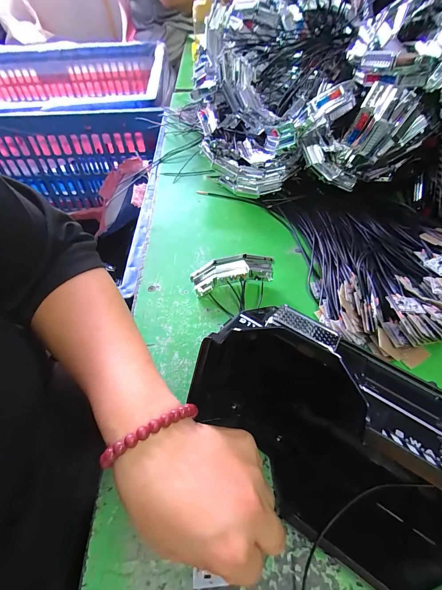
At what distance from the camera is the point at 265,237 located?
422 millimetres

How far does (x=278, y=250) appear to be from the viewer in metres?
0.404

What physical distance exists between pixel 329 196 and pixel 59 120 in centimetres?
79.1

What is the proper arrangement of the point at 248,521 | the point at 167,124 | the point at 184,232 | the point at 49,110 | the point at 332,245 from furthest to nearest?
the point at 49,110 > the point at 167,124 > the point at 184,232 > the point at 332,245 > the point at 248,521

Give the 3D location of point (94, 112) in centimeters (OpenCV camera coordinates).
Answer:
(-34.5, -49.7, 80.2)

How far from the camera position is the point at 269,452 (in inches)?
9.65

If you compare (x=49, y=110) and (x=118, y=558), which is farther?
(x=49, y=110)

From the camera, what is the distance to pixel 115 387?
0.202m

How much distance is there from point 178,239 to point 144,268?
0.235ft

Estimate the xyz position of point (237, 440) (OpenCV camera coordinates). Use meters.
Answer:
(0.011, 0.097, 0.196)

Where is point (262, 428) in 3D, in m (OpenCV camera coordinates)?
(0.035, 0.115, 0.253)

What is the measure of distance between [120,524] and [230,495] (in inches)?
4.63

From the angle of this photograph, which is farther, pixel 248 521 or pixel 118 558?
pixel 118 558

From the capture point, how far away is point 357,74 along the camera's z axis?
0.364 metres

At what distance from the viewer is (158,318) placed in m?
0.341

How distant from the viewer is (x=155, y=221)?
1.485ft

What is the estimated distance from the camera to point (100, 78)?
51.51 inches

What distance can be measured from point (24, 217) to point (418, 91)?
42.6 centimetres

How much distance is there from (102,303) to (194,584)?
21.6cm

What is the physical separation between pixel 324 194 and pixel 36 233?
1.290 feet

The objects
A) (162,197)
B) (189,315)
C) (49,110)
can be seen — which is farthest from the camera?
(49,110)

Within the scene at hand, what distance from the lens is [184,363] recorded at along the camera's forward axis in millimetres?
306

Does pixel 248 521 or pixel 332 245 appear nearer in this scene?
pixel 248 521
